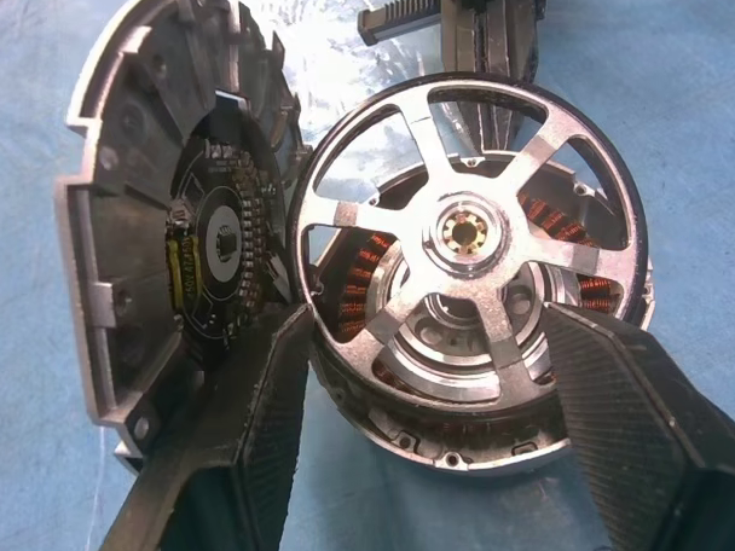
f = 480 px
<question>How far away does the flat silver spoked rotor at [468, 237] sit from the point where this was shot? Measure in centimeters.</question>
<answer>Approximately 10.2 cm.</answer>
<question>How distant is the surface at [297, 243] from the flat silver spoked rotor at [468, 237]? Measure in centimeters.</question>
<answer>I get 4.0 cm.</answer>
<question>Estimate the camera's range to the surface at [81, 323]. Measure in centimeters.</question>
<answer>6.5 cm or so.</answer>
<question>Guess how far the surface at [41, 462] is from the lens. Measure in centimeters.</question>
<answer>It's about 18.5 cm away.</answer>
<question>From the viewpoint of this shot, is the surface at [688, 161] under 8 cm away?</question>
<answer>no</answer>
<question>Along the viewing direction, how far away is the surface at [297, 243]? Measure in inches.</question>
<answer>4.5 in from the camera.</answer>
